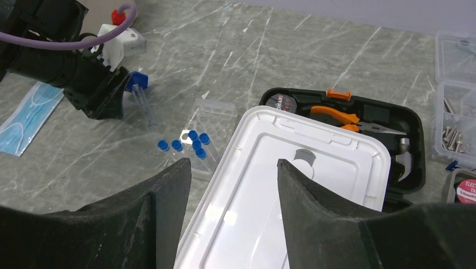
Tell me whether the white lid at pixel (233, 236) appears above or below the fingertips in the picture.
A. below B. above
A. below
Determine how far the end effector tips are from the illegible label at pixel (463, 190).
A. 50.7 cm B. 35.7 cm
B. 35.7 cm
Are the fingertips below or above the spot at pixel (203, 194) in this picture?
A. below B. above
B. above
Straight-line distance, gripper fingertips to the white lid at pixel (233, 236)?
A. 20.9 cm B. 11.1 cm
A. 20.9 cm
